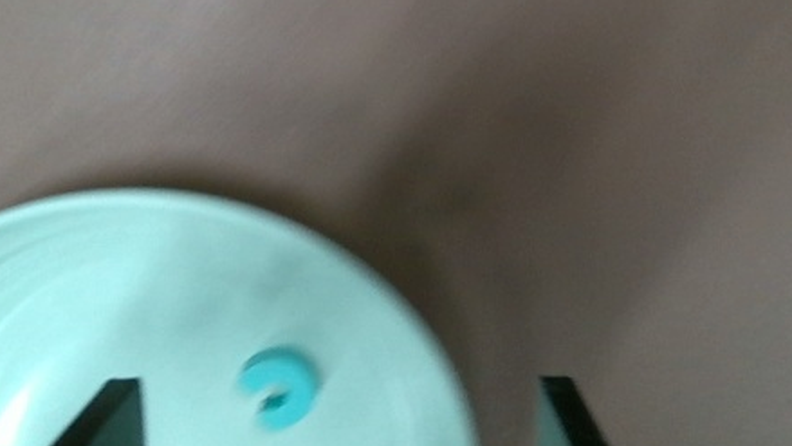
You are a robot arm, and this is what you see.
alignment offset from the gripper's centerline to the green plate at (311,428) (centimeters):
left 1.4; down 3.9
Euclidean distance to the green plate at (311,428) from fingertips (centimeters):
7.1
